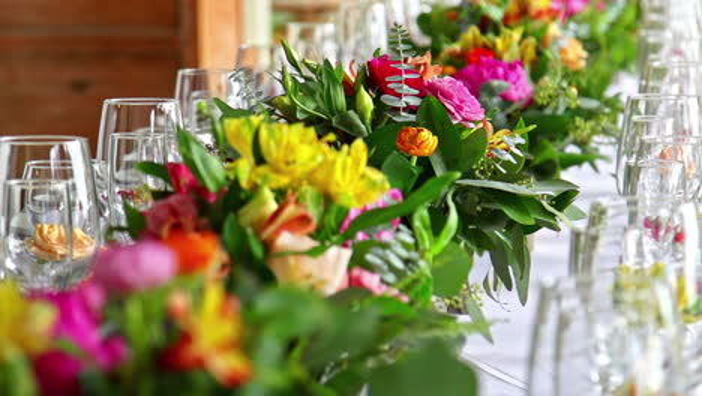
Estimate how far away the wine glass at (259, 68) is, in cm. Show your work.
Edge pixels: (260, 44), (260, 98)
Actual size ≈ 8.4 cm
Size in the image = 98 - 44 = 54 px
Focal length ≈ 2010 px
Depth = focal length · actual size / size in the image = 2010 · 8.4 / 54 = 312.7 cm
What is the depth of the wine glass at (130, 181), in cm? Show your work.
Edge pixels: (125, 132), (125, 225)
Actual size ≈ 8.7 cm
Size in the image = 225 - 132 = 93 px
Depth = focal length · actual size / size in the image = 2010 · 8.7 / 93 = 188.0 cm
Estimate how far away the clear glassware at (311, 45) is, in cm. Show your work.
Edge pixels: (284, 38), (336, 38)
Actual size ≈ 9.4 cm
Size in the image = 336 - 284 = 52 px
Depth = focal length · actual size / size in the image = 2010 · 9.4 / 52 = 363.3 cm
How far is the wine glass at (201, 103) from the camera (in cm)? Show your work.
Edge pixels: (212, 68), (212, 147)
Actual size ≈ 10.5 cm
Size in the image = 147 - 68 = 79 px
Depth = focal length · actual size / size in the image = 2010 · 10.5 / 79 = 267.2 cm
